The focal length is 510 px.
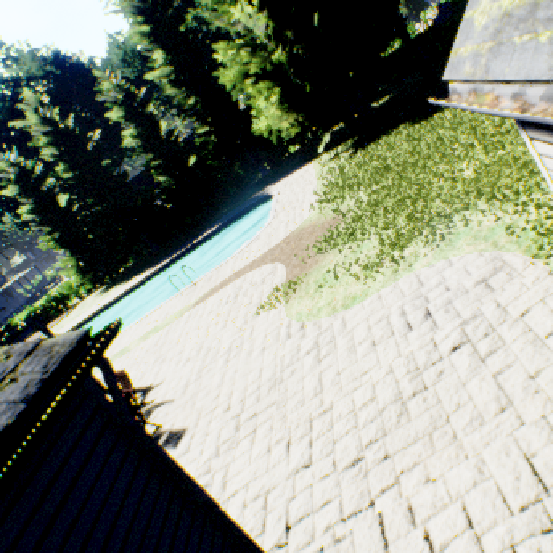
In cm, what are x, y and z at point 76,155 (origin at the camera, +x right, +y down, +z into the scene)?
(-1428, -896, 3881)

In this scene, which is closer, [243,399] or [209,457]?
[209,457]

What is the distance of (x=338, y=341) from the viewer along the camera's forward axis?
9.72m

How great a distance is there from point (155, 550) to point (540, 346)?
4.74 metres

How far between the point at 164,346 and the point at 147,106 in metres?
26.2

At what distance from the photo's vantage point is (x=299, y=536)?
641 cm

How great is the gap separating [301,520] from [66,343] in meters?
3.58

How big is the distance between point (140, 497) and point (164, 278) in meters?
28.5

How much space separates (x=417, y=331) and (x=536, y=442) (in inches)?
126

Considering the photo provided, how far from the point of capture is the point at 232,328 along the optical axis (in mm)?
14330

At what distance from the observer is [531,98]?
10.4ft

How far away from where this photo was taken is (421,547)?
5134mm

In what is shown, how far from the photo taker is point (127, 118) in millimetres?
37362

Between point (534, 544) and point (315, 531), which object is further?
point (315, 531)

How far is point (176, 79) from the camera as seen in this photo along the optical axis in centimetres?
3524

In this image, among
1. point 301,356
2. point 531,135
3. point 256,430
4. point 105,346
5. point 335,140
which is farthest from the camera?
point 335,140

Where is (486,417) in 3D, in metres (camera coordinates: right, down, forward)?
(2.44, 1.62, 5.84)

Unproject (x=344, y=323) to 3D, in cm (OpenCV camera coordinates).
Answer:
(138, 91, 1014)

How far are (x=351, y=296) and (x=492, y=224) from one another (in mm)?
3300

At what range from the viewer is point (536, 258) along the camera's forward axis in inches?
300

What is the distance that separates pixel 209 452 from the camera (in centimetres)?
956

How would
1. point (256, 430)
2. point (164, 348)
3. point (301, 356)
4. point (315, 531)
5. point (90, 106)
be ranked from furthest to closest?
1. point (90, 106)
2. point (164, 348)
3. point (301, 356)
4. point (256, 430)
5. point (315, 531)

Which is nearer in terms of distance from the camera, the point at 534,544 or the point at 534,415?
the point at 534,544
